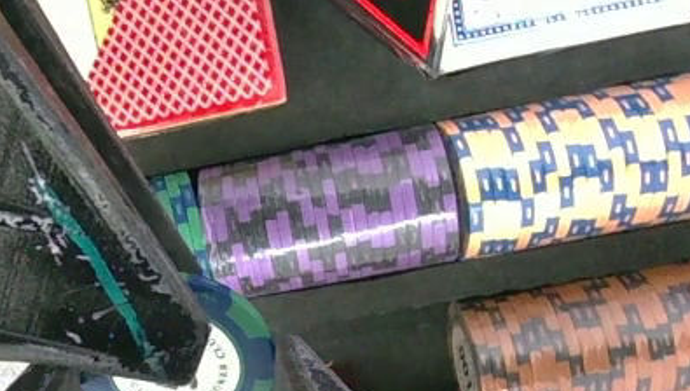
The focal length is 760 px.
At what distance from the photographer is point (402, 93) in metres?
0.220

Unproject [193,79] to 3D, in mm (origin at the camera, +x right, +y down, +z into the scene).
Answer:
(-42, -32, 207)

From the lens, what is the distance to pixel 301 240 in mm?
204

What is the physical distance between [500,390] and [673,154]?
0.242ft

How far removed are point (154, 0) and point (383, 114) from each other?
0.070 meters

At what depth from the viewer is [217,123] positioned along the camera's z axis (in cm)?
21.4

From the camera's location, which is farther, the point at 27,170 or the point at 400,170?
the point at 400,170

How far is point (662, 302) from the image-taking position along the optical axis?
0.720 feet

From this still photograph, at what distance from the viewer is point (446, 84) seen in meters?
0.221

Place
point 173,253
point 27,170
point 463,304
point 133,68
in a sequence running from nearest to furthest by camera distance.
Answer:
point 27,170 < point 173,253 < point 133,68 < point 463,304

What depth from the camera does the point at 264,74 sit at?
0.208 meters

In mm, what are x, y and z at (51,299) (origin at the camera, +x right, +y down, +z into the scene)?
(-45, 16, 110)

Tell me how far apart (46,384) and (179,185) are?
0.360 feet

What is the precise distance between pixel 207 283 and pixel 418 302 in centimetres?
10.0

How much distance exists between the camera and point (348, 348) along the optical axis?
0.811 feet

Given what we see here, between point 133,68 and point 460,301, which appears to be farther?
point 460,301

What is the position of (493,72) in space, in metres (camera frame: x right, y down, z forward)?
(0.038, -0.033, 0.221)

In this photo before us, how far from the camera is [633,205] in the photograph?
21.4 cm

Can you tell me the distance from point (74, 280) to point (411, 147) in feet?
0.388

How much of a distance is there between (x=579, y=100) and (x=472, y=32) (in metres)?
0.034

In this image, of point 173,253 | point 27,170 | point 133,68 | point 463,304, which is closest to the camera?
point 27,170

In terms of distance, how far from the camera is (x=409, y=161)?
208 mm
